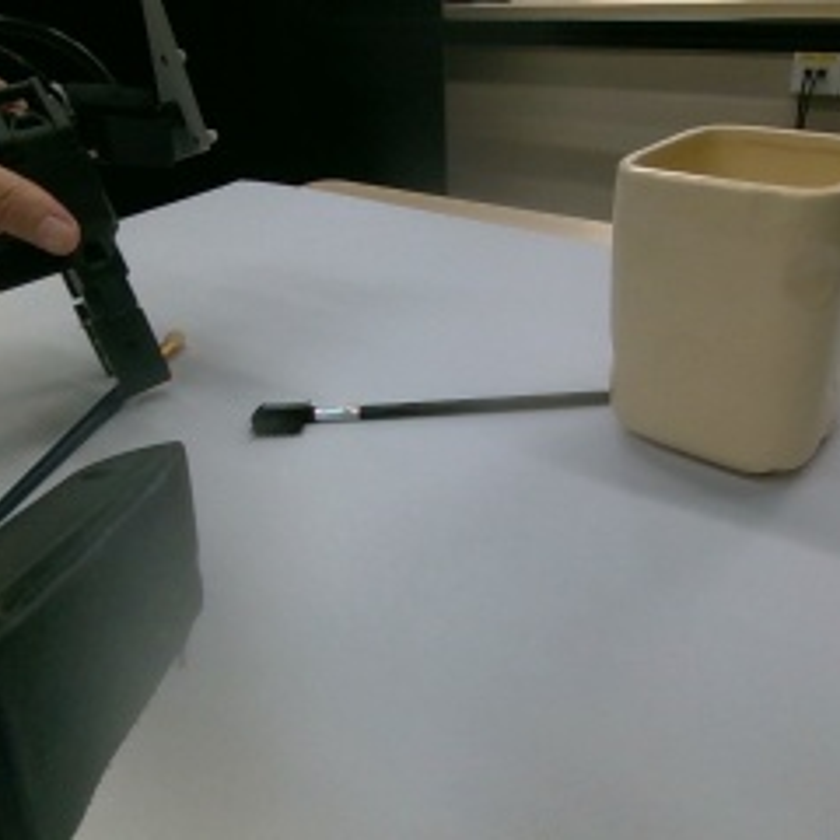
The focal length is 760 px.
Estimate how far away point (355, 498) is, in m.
0.293
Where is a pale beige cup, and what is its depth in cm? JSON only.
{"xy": [754, 211], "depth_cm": 23.4}
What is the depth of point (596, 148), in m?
1.642
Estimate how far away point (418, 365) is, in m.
0.383
